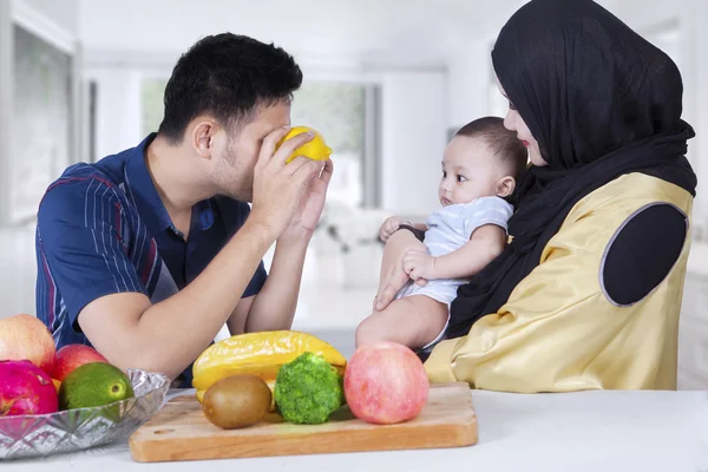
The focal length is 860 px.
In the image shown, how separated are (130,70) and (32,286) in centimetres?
619

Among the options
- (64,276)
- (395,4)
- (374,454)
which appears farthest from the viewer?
(395,4)

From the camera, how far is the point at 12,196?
168 inches

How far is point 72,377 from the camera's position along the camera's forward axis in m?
1.08

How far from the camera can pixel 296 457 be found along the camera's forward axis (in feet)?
3.39

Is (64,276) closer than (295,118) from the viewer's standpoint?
Yes

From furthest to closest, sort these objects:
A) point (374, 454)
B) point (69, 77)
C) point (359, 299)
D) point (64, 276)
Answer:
point (69, 77), point (359, 299), point (64, 276), point (374, 454)

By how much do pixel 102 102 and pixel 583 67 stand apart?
9187 mm

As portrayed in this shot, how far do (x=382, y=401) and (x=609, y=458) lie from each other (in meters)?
0.27

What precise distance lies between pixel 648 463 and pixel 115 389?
0.64 m

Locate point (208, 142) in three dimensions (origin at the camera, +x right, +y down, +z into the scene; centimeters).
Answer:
(-30, -19, 179)

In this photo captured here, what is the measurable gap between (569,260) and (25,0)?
396cm

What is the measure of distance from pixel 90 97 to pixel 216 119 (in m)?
8.85

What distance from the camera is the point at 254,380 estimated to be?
1093 mm

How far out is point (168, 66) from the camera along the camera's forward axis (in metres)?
10.3

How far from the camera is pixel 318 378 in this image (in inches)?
42.7

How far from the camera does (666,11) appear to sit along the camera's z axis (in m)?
4.63

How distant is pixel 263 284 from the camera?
6.74 ft

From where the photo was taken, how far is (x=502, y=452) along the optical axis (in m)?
1.04

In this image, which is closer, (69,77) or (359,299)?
(359,299)

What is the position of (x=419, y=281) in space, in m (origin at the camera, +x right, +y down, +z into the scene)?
(0.13, 0.09, 1.74)

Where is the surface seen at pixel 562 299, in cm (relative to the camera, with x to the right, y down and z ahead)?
(34, 10, 139)

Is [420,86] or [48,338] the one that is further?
[420,86]
